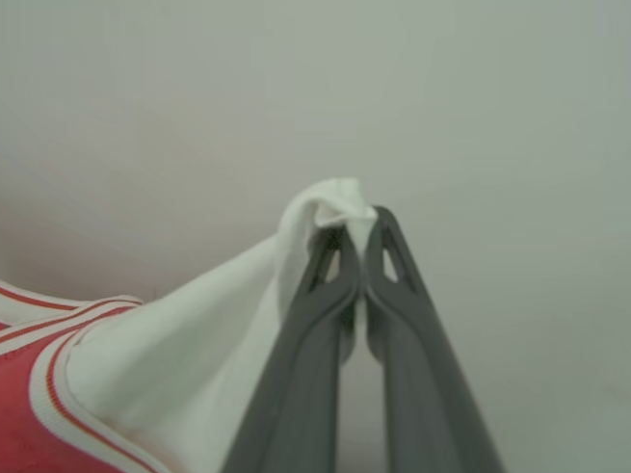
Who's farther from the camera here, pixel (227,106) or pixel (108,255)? pixel (108,255)
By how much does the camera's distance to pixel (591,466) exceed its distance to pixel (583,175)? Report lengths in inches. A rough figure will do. about 5 inches
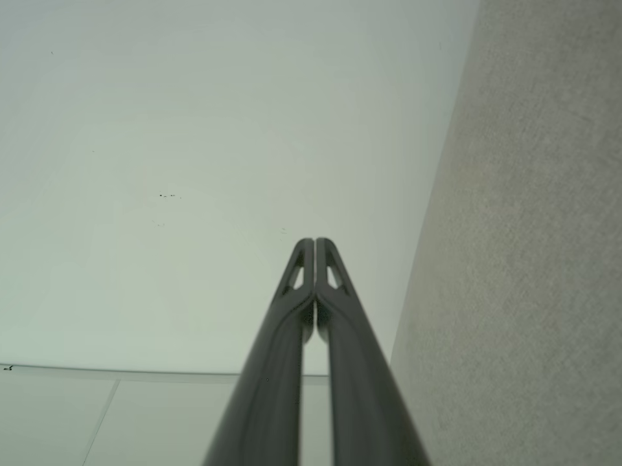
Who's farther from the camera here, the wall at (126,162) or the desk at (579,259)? the wall
